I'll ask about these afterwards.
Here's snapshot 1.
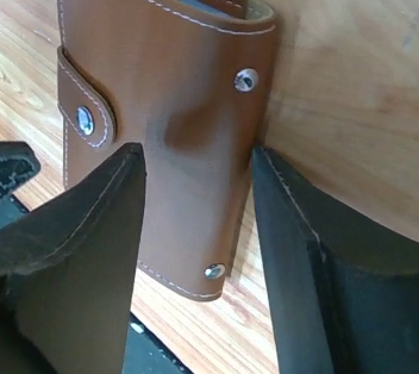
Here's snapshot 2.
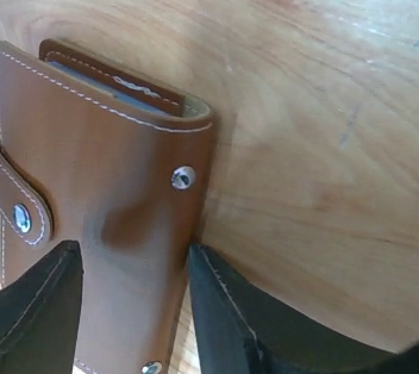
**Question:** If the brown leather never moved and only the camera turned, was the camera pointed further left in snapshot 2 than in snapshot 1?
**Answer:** no

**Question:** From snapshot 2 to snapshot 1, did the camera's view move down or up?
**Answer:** down

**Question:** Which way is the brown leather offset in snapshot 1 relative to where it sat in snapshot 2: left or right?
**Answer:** right

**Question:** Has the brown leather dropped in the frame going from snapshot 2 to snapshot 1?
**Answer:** no

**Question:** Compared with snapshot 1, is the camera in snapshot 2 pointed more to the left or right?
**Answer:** right

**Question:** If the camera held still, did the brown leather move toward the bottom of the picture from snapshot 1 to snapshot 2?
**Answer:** yes

